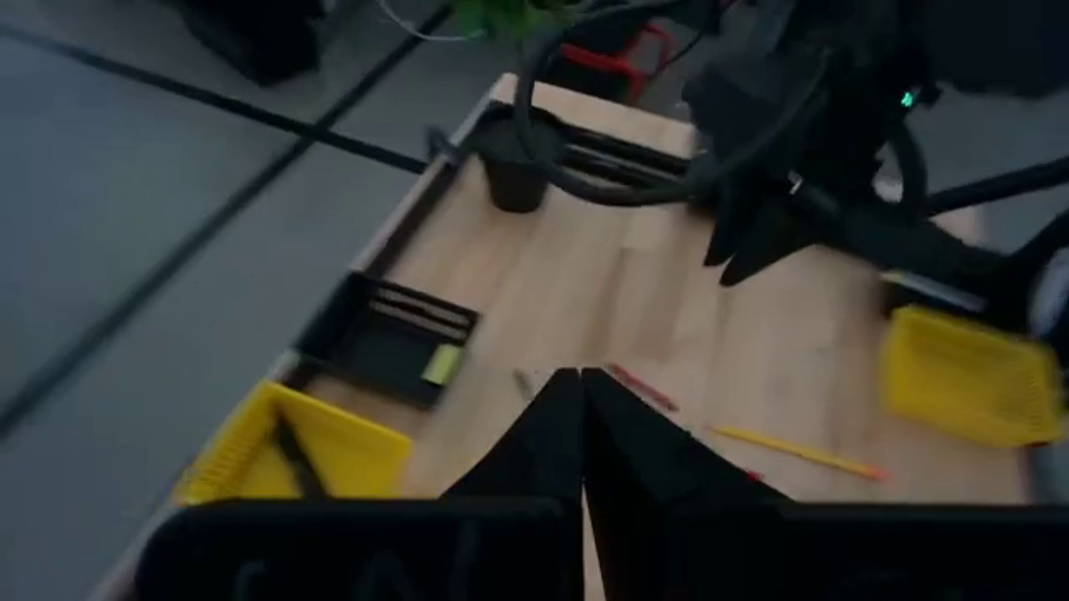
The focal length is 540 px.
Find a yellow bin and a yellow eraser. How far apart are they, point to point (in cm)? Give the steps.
Yellow bin: pixel (971, 376), depth ≈ 61.5 cm
Yellow eraser: pixel (443, 361), depth ≈ 56.2 cm
Gap in the image plane ≈ 59.7 cm
Depth gap = 61.5 - 56.2 = 5.3 cm
Distance = √(gap in the image plane² + depth gap²) = √(59.7² + 5.3²) = 59.9 cm
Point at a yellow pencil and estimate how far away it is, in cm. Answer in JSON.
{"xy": [871, 473], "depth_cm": 53.9}
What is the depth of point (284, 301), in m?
1.57
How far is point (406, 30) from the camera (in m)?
2.53
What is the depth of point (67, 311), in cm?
147.5
